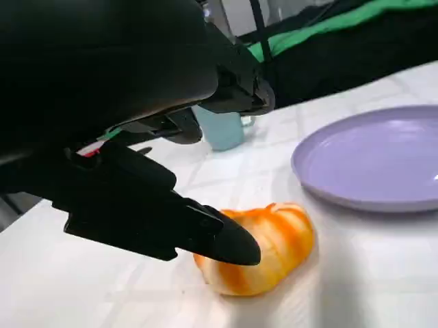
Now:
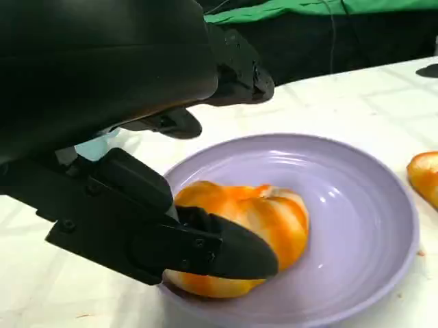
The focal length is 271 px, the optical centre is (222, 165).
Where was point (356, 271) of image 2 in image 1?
out of view
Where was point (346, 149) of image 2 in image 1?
out of view
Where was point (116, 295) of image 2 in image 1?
hidden
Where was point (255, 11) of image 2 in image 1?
[362, 12]
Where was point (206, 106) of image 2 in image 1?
[323, 99]
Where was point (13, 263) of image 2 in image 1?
[207, 199]
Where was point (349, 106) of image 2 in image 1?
out of view
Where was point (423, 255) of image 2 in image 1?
out of view
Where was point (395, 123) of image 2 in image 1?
out of view
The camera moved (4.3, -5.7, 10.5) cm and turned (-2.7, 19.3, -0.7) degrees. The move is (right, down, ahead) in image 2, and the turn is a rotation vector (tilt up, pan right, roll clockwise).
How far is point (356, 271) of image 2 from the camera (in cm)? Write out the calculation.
Same point in image 1: out of view, so can't triangulate
Depth by eye ~ 16.9 cm
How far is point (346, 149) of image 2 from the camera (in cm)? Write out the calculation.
Same point in image 1: out of view, so can't triangulate
Depth by eye ~ 24.9 cm
